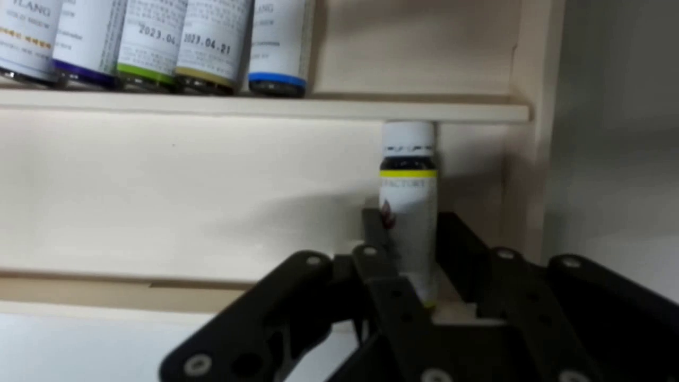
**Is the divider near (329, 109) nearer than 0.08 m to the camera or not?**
no

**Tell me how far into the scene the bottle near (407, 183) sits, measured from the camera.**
0.159 m

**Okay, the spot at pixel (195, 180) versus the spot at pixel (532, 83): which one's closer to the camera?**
the spot at pixel (532, 83)

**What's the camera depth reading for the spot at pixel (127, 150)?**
0.181 m

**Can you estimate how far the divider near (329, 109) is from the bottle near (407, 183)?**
0.044 m

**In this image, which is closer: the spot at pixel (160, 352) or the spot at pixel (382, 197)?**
the spot at pixel (382, 197)

